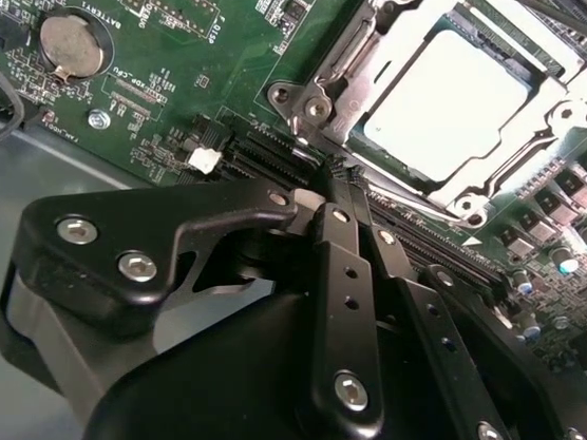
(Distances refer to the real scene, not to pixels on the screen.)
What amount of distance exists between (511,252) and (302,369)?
14.7cm

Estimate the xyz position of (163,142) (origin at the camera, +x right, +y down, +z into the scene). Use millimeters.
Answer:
(-50, -30, 162)

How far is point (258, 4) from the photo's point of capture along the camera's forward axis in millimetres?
129

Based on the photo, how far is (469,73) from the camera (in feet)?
0.419

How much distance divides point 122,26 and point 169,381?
0.121 metres

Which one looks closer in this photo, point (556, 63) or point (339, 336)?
point (339, 336)

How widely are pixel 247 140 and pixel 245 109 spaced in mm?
11

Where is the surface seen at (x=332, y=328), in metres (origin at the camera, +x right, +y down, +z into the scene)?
(0.007, 0.019, 0.074)

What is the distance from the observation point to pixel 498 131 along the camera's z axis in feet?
0.460

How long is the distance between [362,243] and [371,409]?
0.211 feet

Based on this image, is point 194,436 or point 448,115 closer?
point 194,436

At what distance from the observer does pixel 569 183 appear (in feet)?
0.512

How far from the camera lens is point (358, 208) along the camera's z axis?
0.131 meters

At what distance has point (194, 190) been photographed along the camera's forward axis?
0.098 metres

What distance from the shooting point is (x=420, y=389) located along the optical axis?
7.7cm

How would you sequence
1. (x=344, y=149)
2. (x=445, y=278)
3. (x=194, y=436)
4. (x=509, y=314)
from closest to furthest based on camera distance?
1. (x=194, y=436)
2. (x=445, y=278)
3. (x=344, y=149)
4. (x=509, y=314)

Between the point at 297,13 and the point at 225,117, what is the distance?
45 millimetres

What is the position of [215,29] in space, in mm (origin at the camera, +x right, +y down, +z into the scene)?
(-25, -62, 135)

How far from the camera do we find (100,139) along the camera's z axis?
0.163 m

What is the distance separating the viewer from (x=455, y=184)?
0.154 meters

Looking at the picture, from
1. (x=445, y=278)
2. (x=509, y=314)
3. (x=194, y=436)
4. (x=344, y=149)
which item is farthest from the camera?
(x=509, y=314)

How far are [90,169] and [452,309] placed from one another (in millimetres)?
140
